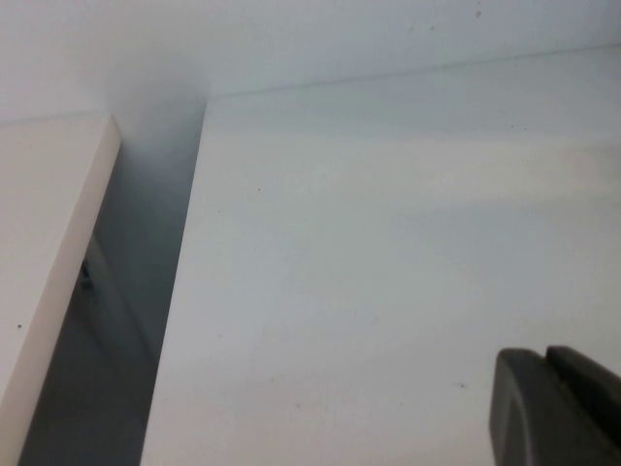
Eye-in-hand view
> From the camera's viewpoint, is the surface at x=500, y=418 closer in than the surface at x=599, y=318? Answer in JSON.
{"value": true}
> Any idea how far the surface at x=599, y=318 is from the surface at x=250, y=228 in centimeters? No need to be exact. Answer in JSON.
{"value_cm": 23}
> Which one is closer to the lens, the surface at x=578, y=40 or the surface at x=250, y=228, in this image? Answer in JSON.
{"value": "surface at x=250, y=228"}
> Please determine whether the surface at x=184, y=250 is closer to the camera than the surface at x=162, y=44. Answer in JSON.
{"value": true}
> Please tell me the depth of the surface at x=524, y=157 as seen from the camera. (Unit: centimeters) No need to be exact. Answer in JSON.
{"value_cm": 44}
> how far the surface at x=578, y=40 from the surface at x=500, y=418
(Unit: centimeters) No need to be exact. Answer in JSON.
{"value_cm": 56}
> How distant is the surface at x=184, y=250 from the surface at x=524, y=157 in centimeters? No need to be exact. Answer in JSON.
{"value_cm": 26}
